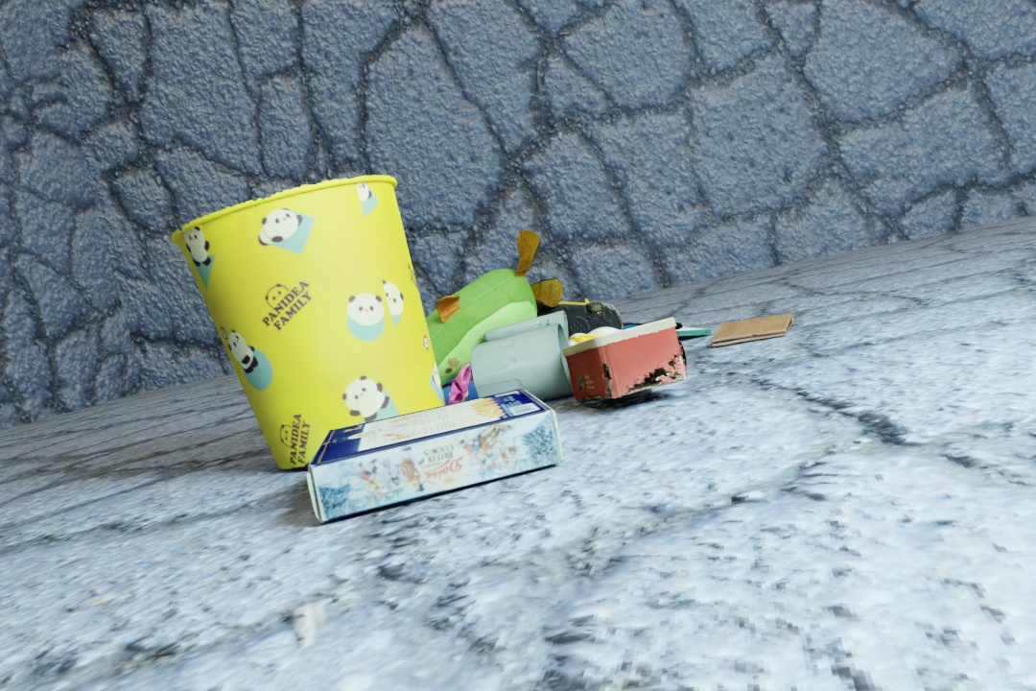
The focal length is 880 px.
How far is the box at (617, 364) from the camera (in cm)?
89.5
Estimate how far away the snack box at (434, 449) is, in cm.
72.2
